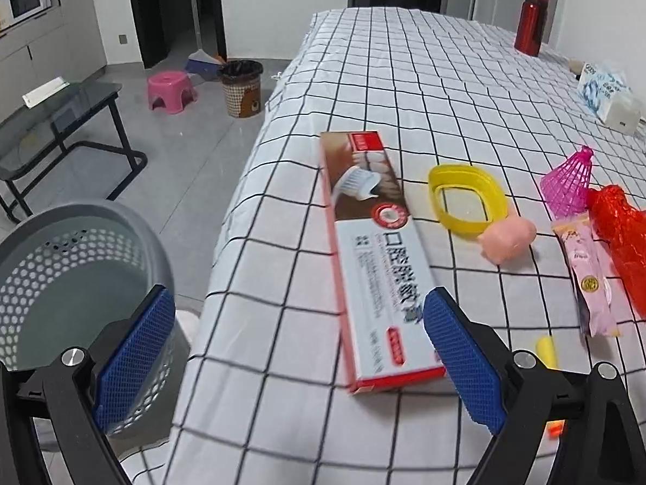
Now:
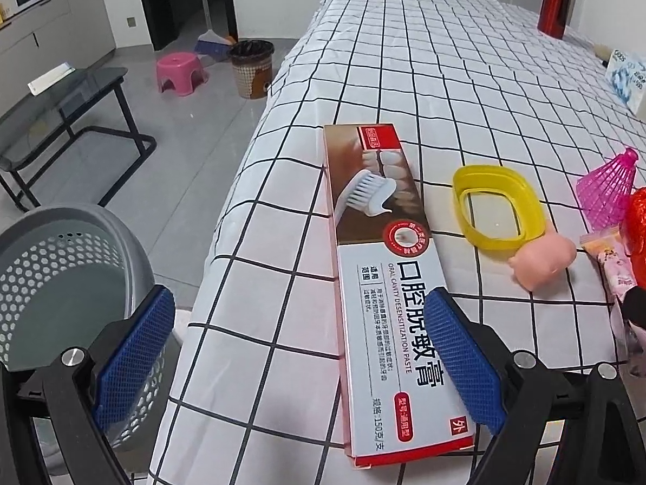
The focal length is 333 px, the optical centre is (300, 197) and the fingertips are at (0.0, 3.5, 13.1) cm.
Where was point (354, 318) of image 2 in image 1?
[351, 277]
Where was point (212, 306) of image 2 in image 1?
[230, 277]
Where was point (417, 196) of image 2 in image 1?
[398, 187]
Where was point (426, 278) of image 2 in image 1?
[407, 245]
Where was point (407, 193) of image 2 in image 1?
[390, 183]
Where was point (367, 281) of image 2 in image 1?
[359, 246]
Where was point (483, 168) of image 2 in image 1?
[456, 167]
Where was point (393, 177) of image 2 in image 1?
[378, 171]
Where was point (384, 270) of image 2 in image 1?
[373, 238]
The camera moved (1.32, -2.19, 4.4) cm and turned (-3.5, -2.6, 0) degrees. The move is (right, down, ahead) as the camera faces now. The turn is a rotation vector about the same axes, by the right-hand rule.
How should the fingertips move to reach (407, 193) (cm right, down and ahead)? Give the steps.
In image 1: (390, 183)
Lens distortion: small
Corrected for the turn = (390, 183) rotated by (3.5, 2.6, 0) degrees = (407, 162)
Shift in y = 162 − 193 = -31 px
Pixels from centre = 162 − 197 = -35 px
Depth = (focal length × move down − pixels from centre × move ahead) ÷ shift = (333 × (-2.19) − (-35) × 4.4) ÷ (-31) = (-729.27 − (-154)) ÷ (-31) = -575.27 ÷ (-31) = 18.6 cm
Right of the camera ≈ 6.2 cm
Down from the camera ≈ -0.3 cm
Offset = (right, down, depth) − fingertips = (6.2, -0.3, 18.6) − (0.0, 3.5, 13.1) = (6.2, -3.8, 5.5) cm
Between the fingers? no
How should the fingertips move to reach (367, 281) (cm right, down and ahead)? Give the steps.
In image 1: (359, 246)
Lens distortion: small
Corrected for the turn = (359, 246) rotated by (3.5, 2.6, 0) degrees = (374, 226)
Shift in y = 226 − 281 = -55 px
Pixels from centre = 226 − 197 = 29 px
Depth = (focal length × move down − pixels from centre × move ahead) ÷ shift = (333 × (-2.19) − 29 × 4.4) ÷ (-55) = (-729.27 − 127.6) ÷ (-55) = -856.87 ÷ (-55) = 15.6 cm
Right of the camera = (x − centre x) × depth ÷ focal length = (367 − 300) × 15.6 ÷ 333 = 3.1 cm
Down from the camera = (y − centre y) × depth ÷ focal length = (281 − 197) × 15.6 ÷ 333 = 3.9 cm
Offset = (right, down, depth) − fingertips = (3.1, 3.9, 15.6) − (0.0, 3.5, 13.1) = (3.1, 0.4, 2.5) cm
Between the fingers? no
